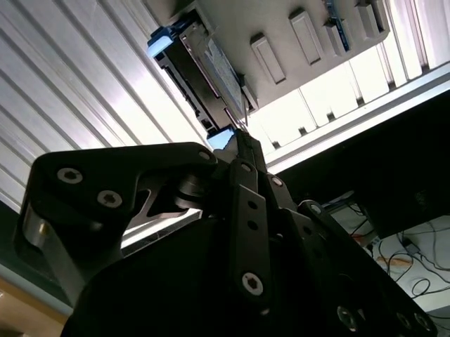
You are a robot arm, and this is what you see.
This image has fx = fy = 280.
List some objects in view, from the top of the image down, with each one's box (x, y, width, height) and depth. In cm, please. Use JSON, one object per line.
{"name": "blue tool", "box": [324, 0, 26, 51], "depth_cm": 27.8}
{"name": "gray plastic board", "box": [148, 0, 241, 107], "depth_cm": 30.6}
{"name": "blue tool", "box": [147, 18, 46, 40], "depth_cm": 16.1}
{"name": "blue tool", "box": [207, 127, 27, 23], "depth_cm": 20.3}

